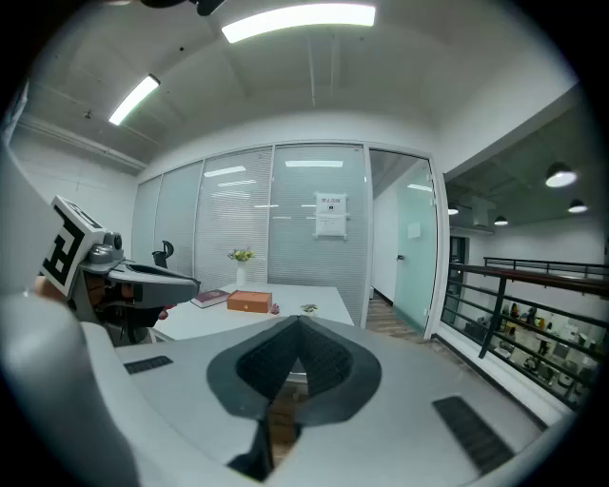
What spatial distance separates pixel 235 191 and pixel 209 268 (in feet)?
3.344

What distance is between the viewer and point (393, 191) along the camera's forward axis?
2.451 m

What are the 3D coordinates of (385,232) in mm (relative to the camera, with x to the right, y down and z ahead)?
(1784, -283, 2799)

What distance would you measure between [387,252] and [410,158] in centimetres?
180.5

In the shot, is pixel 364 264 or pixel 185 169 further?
pixel 185 169

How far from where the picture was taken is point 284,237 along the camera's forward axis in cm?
154.3

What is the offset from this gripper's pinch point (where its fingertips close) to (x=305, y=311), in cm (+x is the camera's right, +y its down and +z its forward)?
(2.6, 28.0, 58.3)

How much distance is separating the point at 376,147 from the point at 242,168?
1.688 metres

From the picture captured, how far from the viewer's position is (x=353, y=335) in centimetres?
7.6

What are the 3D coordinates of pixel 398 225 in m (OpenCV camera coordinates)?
(1.758, -0.365, 2.328)

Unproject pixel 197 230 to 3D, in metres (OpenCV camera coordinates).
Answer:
(-1.391, -0.202, 1.657)

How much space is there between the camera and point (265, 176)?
1565 millimetres

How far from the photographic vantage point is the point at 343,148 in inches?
58.49

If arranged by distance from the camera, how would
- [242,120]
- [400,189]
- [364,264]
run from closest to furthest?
[364,264] → [242,120] → [400,189]

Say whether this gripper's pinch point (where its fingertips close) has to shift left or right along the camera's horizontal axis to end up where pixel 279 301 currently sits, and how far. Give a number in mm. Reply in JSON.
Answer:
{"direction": "left", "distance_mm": 146}

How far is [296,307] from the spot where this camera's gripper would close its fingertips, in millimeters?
801

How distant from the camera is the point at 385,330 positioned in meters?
1.703

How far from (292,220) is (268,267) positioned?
23.04 inches

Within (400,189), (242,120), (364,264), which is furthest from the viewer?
(400,189)

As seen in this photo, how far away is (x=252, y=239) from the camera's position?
5.152 feet

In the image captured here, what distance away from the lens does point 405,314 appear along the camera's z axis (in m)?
1.878

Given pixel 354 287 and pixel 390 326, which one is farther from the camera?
pixel 390 326

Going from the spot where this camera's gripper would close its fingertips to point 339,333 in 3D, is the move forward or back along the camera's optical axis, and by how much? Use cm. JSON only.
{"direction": "back", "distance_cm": 2.6}

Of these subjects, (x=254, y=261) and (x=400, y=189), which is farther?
(x=400, y=189)

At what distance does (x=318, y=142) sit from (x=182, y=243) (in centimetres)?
224.5

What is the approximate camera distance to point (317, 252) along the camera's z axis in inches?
59.48

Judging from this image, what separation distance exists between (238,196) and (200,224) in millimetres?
659
